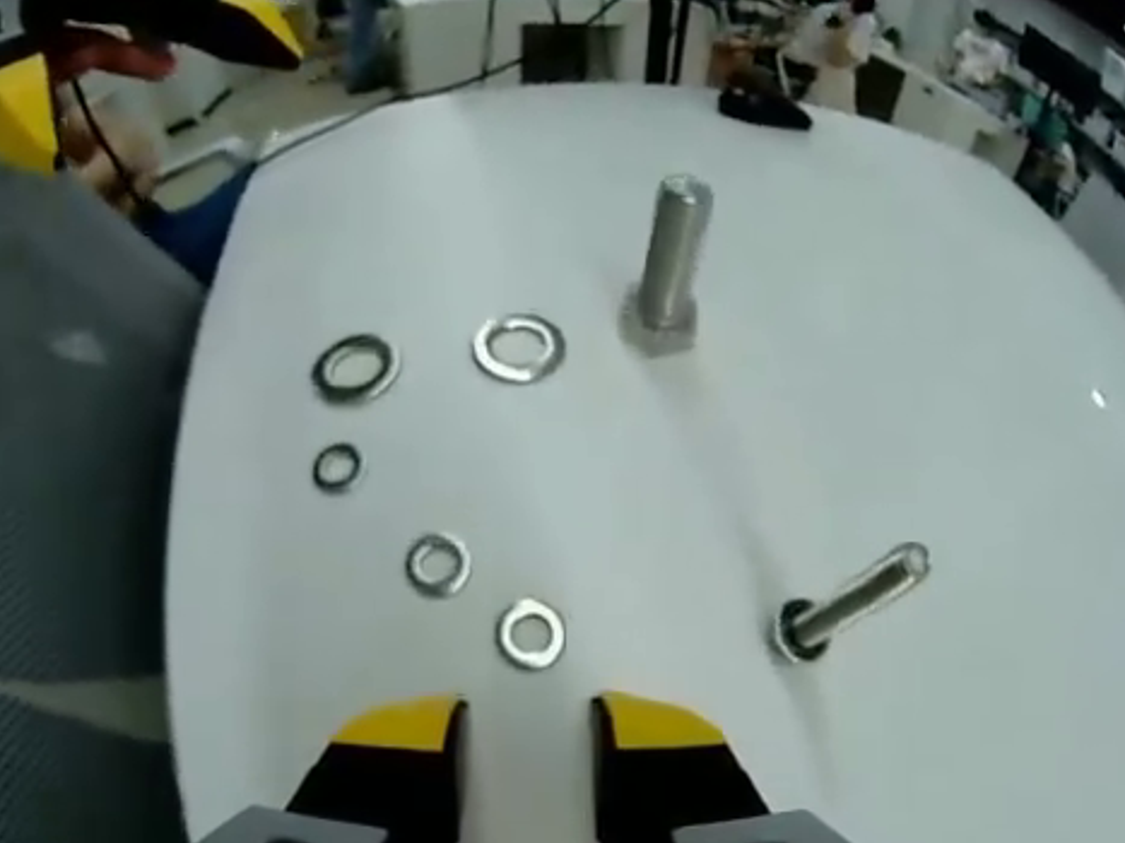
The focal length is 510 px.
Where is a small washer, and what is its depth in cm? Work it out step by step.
Location: (526, 610)
Edge pixels: (507, 659), (553, 613)
Span in the image = √((553 - 507)² + (659 - 613)²) = 65 px
Physical span ≈ 1.8 cm
Depth = focal length · physical span / span in the image = 510 · 1.8 / 65 = 14.1 cm
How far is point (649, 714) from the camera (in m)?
0.090
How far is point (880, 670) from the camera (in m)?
0.120
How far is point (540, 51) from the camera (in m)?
1.639
